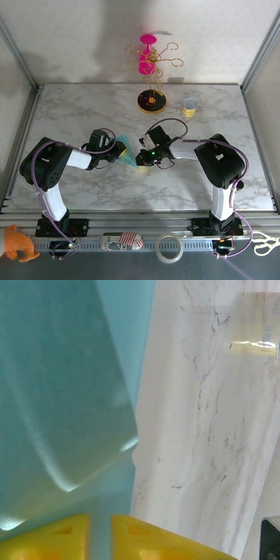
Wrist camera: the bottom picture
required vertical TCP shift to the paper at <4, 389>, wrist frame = Up by 5 cm.
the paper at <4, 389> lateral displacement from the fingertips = Left by 2 cm.
